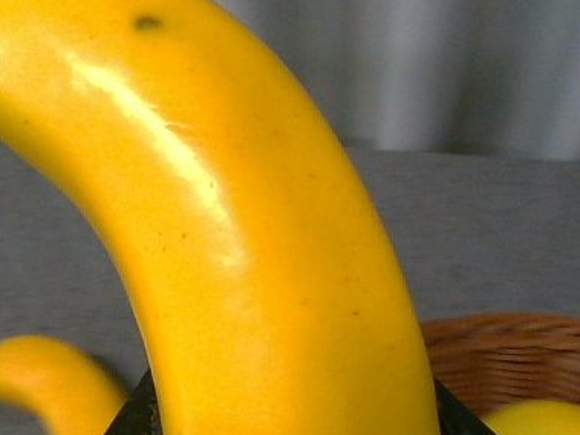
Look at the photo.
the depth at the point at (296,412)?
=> 6.6 centimeters
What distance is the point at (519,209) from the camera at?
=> 40.3 centimeters
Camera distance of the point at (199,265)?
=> 6.9 centimeters
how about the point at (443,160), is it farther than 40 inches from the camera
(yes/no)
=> No
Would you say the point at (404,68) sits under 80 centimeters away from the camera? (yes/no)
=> Yes
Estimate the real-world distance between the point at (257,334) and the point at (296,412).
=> 0.9 centimeters
